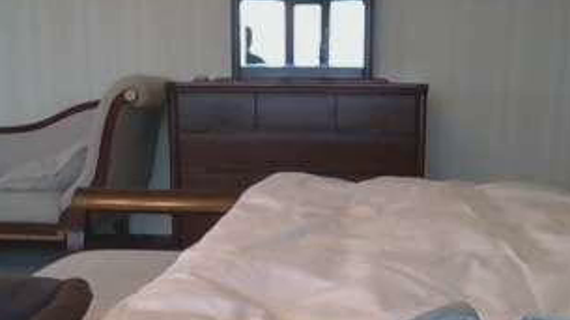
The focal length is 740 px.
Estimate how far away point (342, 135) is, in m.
3.262
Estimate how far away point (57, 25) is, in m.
3.650
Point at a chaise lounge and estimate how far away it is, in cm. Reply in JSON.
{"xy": [109, 135], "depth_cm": 305.0}
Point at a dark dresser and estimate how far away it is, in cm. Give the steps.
Location: (238, 131)
Opposite edges: (171, 136), (425, 136)
Span in pixels = 425 - 171 = 254 px
True span ~ 112.7 cm
Distance from the camera = focal length * true span / span in pixels = 740 * 112.7 / 254 = 328.3 cm
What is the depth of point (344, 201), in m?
1.492
